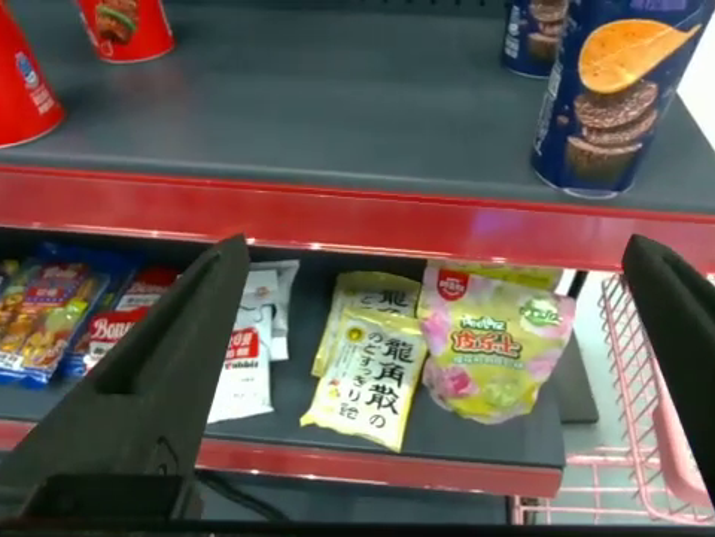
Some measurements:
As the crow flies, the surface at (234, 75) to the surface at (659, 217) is 33.7 centimeters.
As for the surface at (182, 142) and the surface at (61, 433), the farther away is the surface at (182, 142).
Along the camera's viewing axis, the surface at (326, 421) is 61.8 centimeters out.
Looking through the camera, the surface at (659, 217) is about 28.0 centimeters away.
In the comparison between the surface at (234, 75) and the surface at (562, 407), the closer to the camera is the surface at (234, 75).
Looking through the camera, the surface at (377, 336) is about 68.8 centimeters away.
